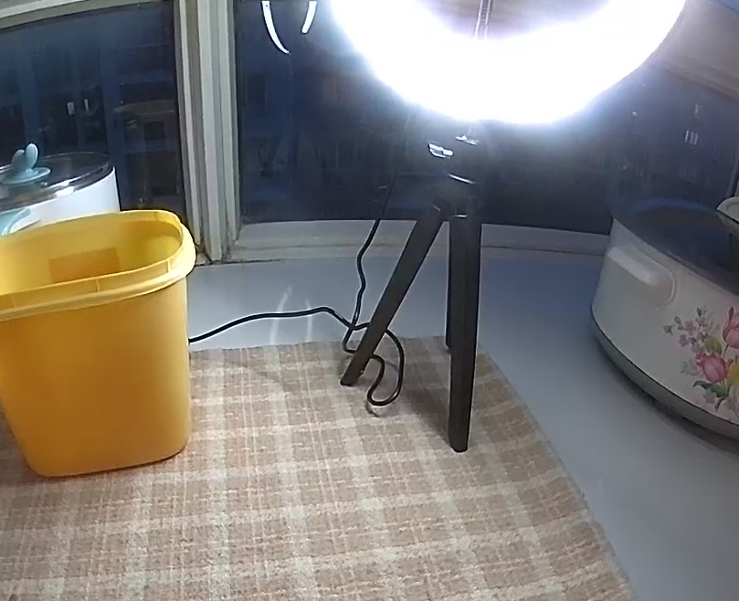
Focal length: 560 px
Distance of the spot at pixel column 339, row 54 from the lens?
[a] 62.3 cm
[b] 109.4 cm
-> a
How much is the distance from the spot at pixel column 516, row 143 to the spot at pixel column 575, row 154?
[a] 10.2 cm
[b] 5.9 cm
[c] 3.4 cm
[d] 1.9 cm
-> a
I need the actual distance from the spot at pixel column 79, row 321 to the spot at pixel column 339, row 54, not the on-screen one.
[a] 67.8 cm
[b] 34.6 cm
[c] 48.4 cm
[d] 24.7 cm
-> c
Work out how far the spot at pixel column 7, row 330 is from the spot at pixel column 322, row 532.
[a] 57.1 cm
[b] 13.0 cm
[c] 21.3 cm
[d] 34.9 cm
-> c
Measured from the camera, is the spot at pixel column 79, row 321 farther than the spot at pixel column 516, row 143?
[a] No
[b] Yes
-> a
